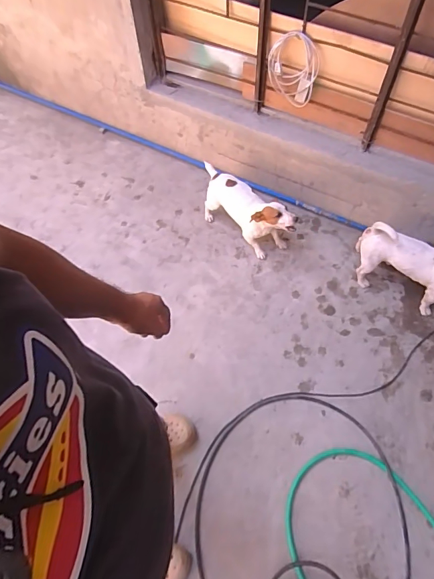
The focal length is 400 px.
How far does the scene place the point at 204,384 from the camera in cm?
153.3

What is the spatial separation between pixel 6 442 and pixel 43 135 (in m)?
2.253

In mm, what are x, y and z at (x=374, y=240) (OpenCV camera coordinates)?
(626, -204, 1494)

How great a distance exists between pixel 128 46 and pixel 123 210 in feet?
2.415

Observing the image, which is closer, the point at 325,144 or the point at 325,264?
the point at 325,144

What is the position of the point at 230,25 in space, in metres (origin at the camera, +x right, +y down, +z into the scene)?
(0.054, -1.076, 1.429)

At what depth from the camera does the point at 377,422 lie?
1441 millimetres

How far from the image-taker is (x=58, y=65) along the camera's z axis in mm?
1944

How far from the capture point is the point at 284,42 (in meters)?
1.338

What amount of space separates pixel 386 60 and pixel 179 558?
164.6 cm

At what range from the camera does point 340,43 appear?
125.4 cm

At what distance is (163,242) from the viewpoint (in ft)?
6.097

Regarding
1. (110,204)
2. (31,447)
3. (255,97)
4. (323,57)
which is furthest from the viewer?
(110,204)

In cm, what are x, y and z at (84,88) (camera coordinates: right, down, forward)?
(-68.3, -106.4, 200.2)

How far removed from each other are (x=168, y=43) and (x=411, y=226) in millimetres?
1355

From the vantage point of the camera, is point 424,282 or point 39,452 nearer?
point 39,452

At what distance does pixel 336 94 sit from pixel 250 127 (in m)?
0.415

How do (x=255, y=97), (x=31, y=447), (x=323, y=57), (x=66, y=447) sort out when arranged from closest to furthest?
(x=31, y=447), (x=66, y=447), (x=323, y=57), (x=255, y=97)

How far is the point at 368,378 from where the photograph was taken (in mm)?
1519

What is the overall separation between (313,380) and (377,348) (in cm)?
29.0

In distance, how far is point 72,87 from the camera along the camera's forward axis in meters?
2.028

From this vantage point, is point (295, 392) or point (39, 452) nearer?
point (39, 452)

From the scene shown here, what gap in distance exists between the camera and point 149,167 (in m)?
2.003
